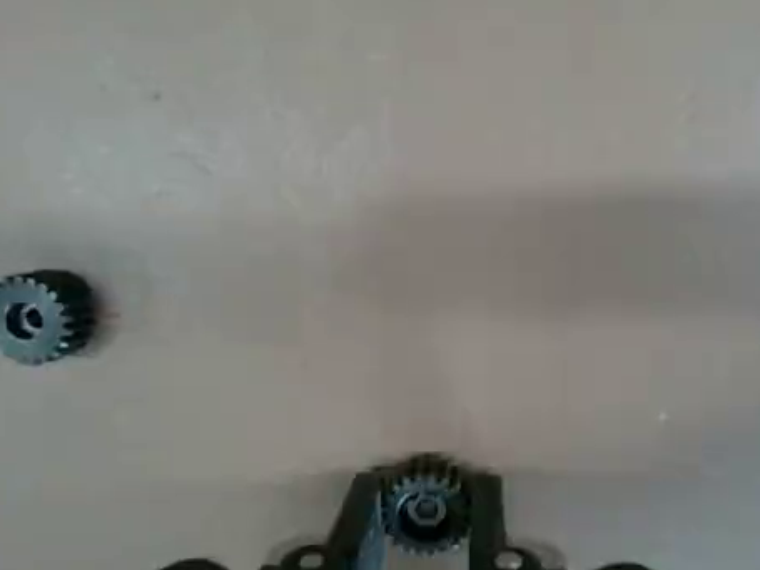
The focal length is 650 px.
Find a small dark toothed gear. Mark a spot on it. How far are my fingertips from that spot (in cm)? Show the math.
Where the fingertips would meet: at (429, 510), depth ≈ 15.6 cm
Small dark toothed gear: at (39, 315), depth ≈ 15.5 cm
Forward = object depth - fingertip depth = 15.5 - 15.6 = -0.1 cm
Right of the fingertips ≈ -9.4 cm
Down from the fingertips ≈ -4.7 cm
Distance = √(forward² + right² + down²) = √((-0.1)² + (-9.4)² + (-4.7)²) = 10.5 cm
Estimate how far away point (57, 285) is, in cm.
15.2
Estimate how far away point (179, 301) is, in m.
0.158
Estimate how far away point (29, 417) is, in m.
0.163
